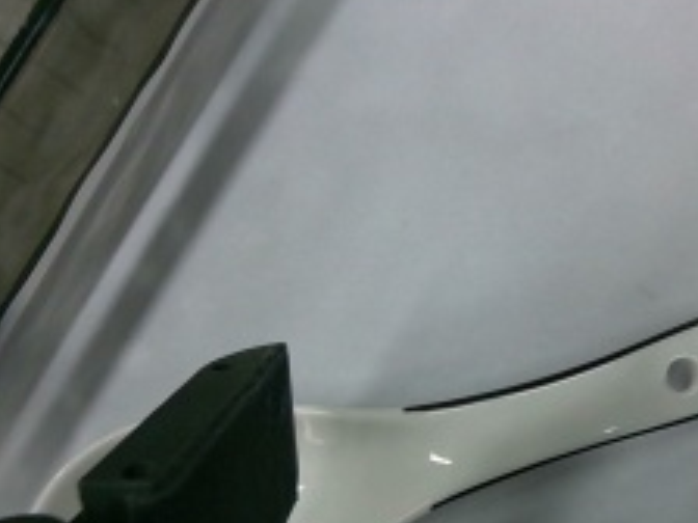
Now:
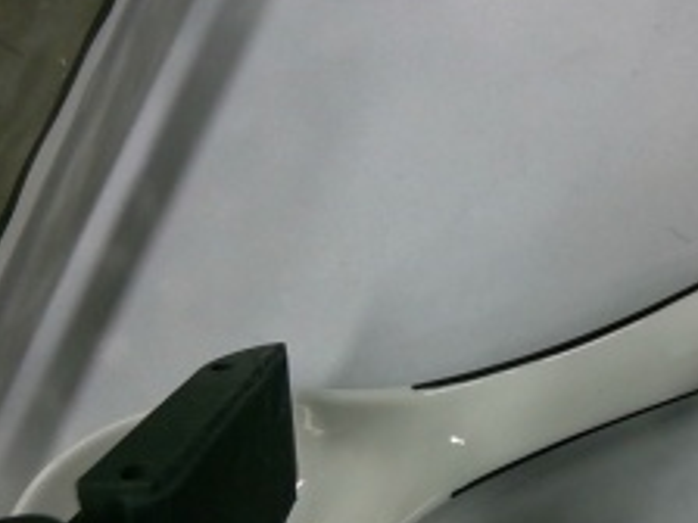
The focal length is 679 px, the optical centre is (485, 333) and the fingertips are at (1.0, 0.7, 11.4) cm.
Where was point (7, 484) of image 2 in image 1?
[24, 476]
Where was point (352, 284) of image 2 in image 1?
[356, 314]
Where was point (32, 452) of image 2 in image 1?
[51, 448]
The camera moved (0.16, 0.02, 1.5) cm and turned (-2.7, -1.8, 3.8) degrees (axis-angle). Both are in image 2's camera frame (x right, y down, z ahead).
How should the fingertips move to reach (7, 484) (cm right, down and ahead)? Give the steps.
Match in image 1: (24, 476)
Lens distortion: small
Without the rotation = (24, 476) rotated by (2.7, 1.8, -3.8) degrees = (68, 469)
Disparity in x = 68 − 7 = 61 px
Pixels from centre = 68 − 485 = -417 px
Depth = (focal length × move right − pixels from centre × move ahead) / disparity = (679 × 0.16 − (-417) × 1.5) / 61 = (108.64 − (-625.5)) / 61 = 734.14 / 61 = 12.0 cm
Right of the camera ≈ -8.6 cm
Down from the camera ≈ 2.7 cm
From the fingertips = (right, down, depth) − fingertips = (-8.6, 2.7, 12.0) − (1.0, 0.7, 11.4) = (-9.6, 2.0, 0.6) cm
Would closing now pinch that exact spot? no
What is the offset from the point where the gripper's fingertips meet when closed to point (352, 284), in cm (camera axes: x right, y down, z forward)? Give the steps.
Match in image 1: (356, 314)
Lens distortion: small
Without the rotation = (356, 314) rotated by (2.7, 1.8, -3.8) degrees = (376, 290)
Disparity in x = 376 − 352 = 24 px
Pixels from centre = 376 − 485 = -109 px
Depth = (focal length × move right − pixels from centre × move ahead) / disparity = (679 × 0.16 − (-109) × 1.5) / 24 = (108.64 − (-163.5)) / 24 = 272.14 / 24 = 11.3 cm
Right of the camera = (x − centre x) × depth / focal length = (352 − 485) × 11.3 / 679 = -2.2 cm
Down from the camera = (y − centre y) × depth / focal length = (284 − 333) × 11.3 / 679 = -0.8 cm
From the fingertips = (right, down, depth) − fingertips = (-2.2, -0.8, 11.3) − (1.0, 0.7, 11.4) = (-3.2, -1.5, -0.1) cm
Would closing now pinch that exact spot? maybe
